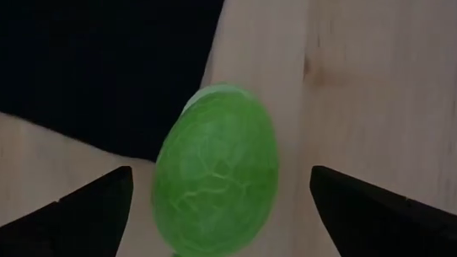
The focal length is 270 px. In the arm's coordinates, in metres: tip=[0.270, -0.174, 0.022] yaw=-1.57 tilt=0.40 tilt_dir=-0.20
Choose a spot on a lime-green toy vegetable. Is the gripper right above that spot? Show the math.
Lime-green toy vegetable: pixel (217, 184)
Spot straight below the gripper: (224, 181)
Error right in the image ≈ -0.004 m
Error up in the image ≈ -0.001 m
Image right, in the arm's axes = (cos(yaw), sin(yaw)) = (cos(-1.57), sin(-1.57)) = (0.001, -1.000)
Image up, in the arm's axes = (-sin(yaw), cos(yaw)) = (1.000, 0.001)
Move = error right × image right + error up × image up = -0.004 × (0.001, -1.000) + (-0.001) × (1.000, 0.001) = (-0.001, 0.004) m
Target = tip + move = (0.270, -0.174) + (-0.001, 0.004) = (0.269, -0.170) m
Distance to move = √((-0.001)² + 0.004²) = 0.004 m
Lined up (within 0.02 m)? 0.004 < 0.02, so yes
